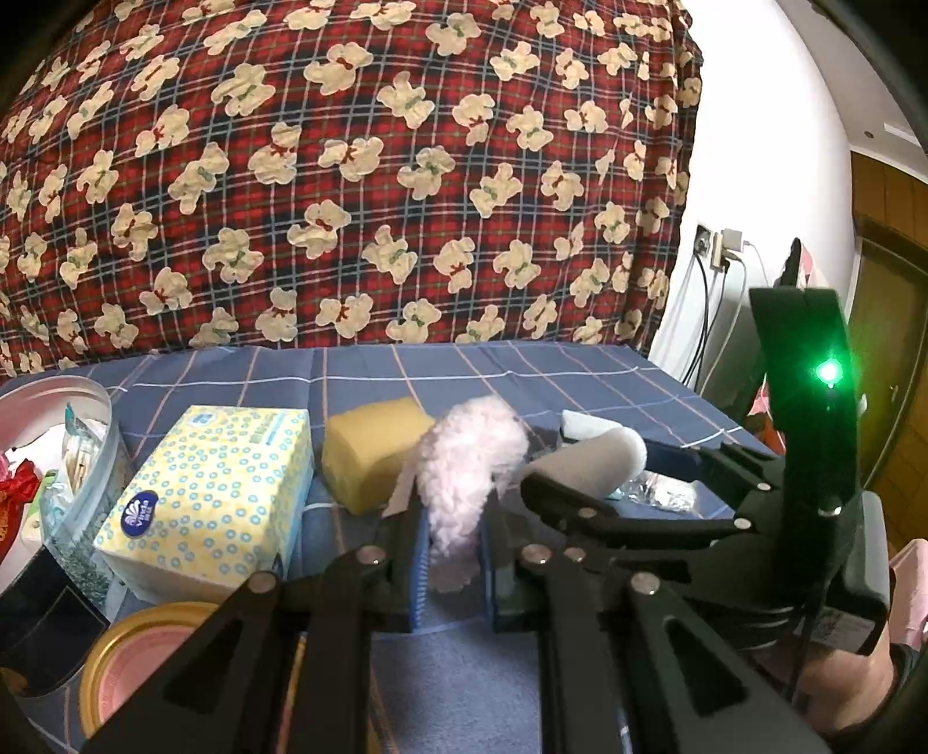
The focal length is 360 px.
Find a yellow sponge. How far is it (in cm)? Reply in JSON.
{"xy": [369, 441], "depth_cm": 19.0}
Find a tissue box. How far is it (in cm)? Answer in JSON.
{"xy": [207, 514], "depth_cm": 12.2}
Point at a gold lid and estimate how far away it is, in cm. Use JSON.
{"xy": [198, 613], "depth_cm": 8.5}
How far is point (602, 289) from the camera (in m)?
0.562
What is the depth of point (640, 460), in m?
0.178
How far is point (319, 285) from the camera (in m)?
0.409
